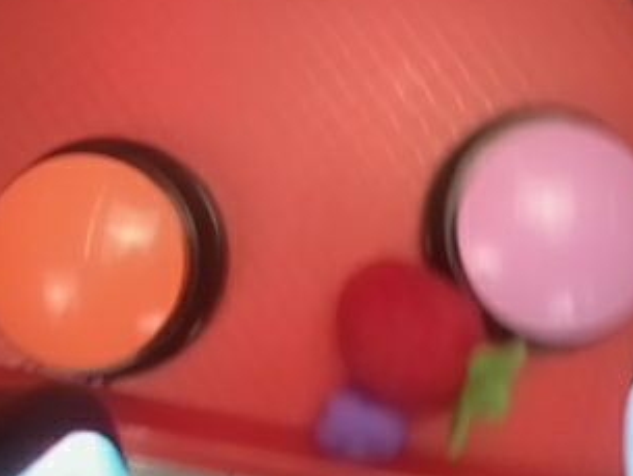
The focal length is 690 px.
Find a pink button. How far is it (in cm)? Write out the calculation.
Location: (559, 215)
Edges: (559, 115), (559, 344)
Apparent size = 344 − 115 = 229 px
Actual size ≈ 7.7 cm
Distance = focal length × actual size ÷ apparent size = 690 × 7.7 ÷ 229 = 23.2 cm
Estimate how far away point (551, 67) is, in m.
0.265
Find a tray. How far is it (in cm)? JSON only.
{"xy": [316, 84], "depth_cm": 26.0}
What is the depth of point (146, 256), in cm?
22.5
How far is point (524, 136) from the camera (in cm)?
23.0
